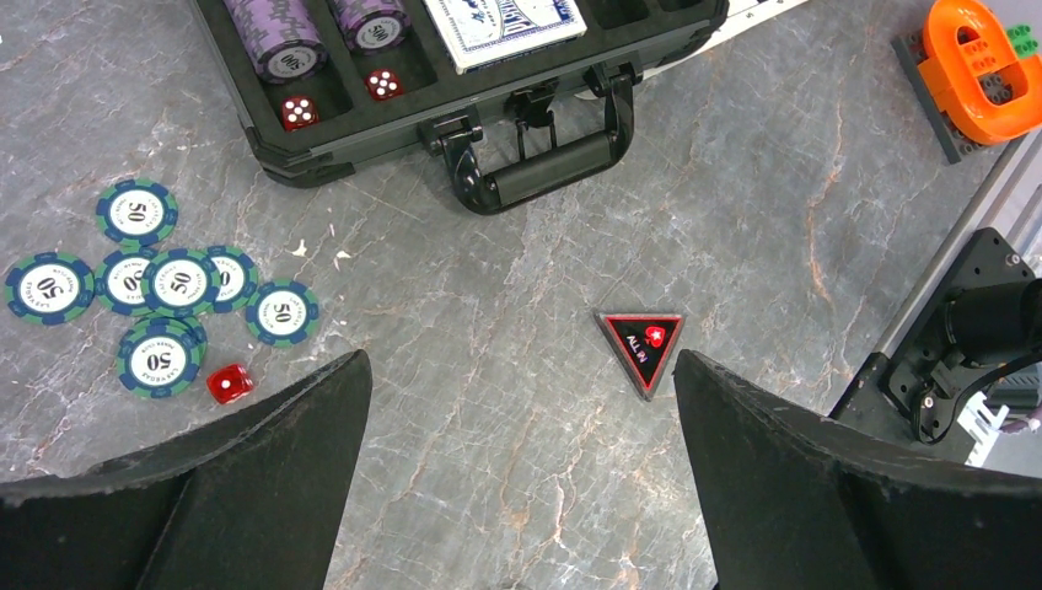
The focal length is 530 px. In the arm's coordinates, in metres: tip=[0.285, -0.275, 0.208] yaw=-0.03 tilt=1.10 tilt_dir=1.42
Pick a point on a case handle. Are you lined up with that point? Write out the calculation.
Case handle: at (493, 191)
Where the gripper would land, going straight down: (452, 388)
Gap right in the image ≈ 0.020 m
Gap up in the image ≈ 0.124 m
Image right, in the arm's axes = (cos(yaw), sin(yaw)) = (cos(-0.03), sin(-0.03)) = (1.000, -0.030)
Image up, in the arm's axes = (-sin(yaw), cos(yaw)) = (0.030, 1.000)
Move = gap right × image right + gap up × image up = 0.020 × (1.000, -0.030) + 0.124 × (0.030, 1.000) = (0.024, 0.123) m
Target = tip + move = (0.285, -0.275) + (0.024, 0.123) = (0.309, -0.152) m
Length of the move = √(0.024² + 0.123²) = 0.125 m
Lined up (within 0.02 m)? 0.125 ≥ 0.02, so no
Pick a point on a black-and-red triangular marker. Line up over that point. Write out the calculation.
Black-and-red triangular marker: at (642, 334)
Where the gripper would land, going straight down: (452, 388)
Gap right in the image ≈ 0.129 m
Gap up in the image ≈ 0.036 m
Image right, in the arm's axes = (cos(yaw), sin(yaw)) = (cos(-0.03), sin(-0.03)) = (1.000, -0.030)
Image up, in the arm's axes = (-sin(yaw), cos(yaw)) = (0.030, 1.000)
Move = gap right × image right + gap up × image up = 0.129 × (1.000, -0.030) + 0.036 × (0.030, 1.000) = (0.130, 0.032) m
Target = tip + move = (0.285, -0.275) + (0.130, 0.032) = (0.415, -0.243) m
Length of the move = √(0.130² + 0.032²) = 0.134 m
Lined up before moving (within 0.02 m)? 0.134 ≥ 0.02, so no
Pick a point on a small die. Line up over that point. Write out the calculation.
Small die: at (381, 82)
Where the gripper would land, going straight down: (452, 388)
Gap right in the image ≈ -0.050 m
Gap up in the image ≈ 0.172 m
Image right, in the arm's axes = (cos(yaw), sin(yaw)) = (cos(-0.03), sin(-0.03)) = (1.000, -0.030)
Image up, in the arm's axes = (-sin(yaw), cos(yaw)) = (0.030, 1.000)
Move = gap right × image right + gap up × image up = -0.050 × (1.000, -0.030) + 0.172 × (0.030, 1.000) = (-0.045, 0.173) m
Target = tip + move = (0.285, -0.275) + (-0.045, 0.173) = (0.240, -0.102) m
Length of the move = √((-0.045)² + 0.173²) = 0.179 m
Lined up before moving (within 0.02 m)? 0.179 ≥ 0.02, so no
